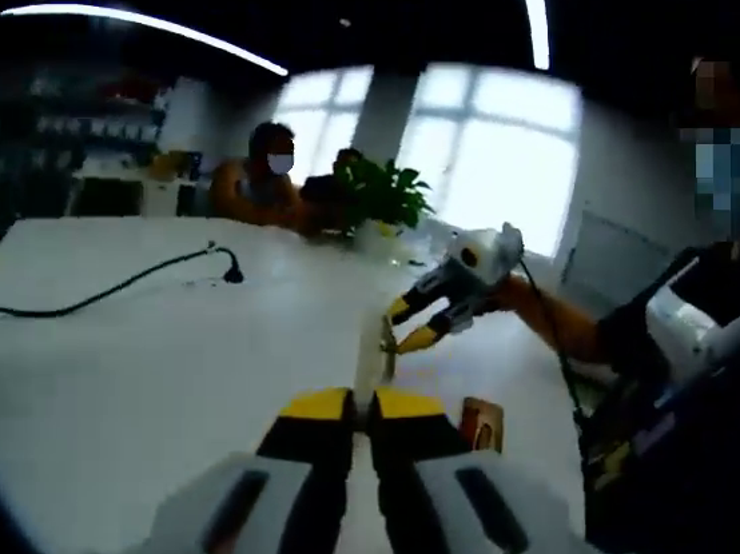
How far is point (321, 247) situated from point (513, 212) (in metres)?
2.053

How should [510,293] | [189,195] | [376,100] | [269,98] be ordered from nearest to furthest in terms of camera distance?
[510,293], [189,195], [376,100], [269,98]

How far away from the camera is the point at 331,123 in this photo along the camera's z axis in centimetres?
312.3

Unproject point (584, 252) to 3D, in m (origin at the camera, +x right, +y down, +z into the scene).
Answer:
(1.732, -0.171, 1.762)

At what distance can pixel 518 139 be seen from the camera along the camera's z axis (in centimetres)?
211.4

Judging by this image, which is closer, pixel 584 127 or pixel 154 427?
pixel 154 427

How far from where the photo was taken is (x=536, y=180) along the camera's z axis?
6.861 feet

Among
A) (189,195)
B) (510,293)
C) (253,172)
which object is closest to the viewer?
(510,293)

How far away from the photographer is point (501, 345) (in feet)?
1.529

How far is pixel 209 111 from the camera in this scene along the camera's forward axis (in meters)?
3.706

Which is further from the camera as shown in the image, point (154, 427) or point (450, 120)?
point (450, 120)

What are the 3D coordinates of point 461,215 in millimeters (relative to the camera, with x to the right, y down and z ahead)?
(871, -576, 2511)

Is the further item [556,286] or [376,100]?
[376,100]

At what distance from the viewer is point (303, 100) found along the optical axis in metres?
3.343

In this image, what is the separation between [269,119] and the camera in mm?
3693

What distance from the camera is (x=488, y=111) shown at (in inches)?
87.20

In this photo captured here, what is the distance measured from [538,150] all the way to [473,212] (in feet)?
2.980

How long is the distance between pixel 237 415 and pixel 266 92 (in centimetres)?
508.6

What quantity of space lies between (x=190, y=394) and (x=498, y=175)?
268.7cm

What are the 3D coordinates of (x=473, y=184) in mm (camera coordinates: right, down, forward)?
(981, -858, 2407)

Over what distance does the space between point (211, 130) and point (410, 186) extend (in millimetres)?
4693

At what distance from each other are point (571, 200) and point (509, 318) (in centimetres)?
201.8

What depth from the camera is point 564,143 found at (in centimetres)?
188.2
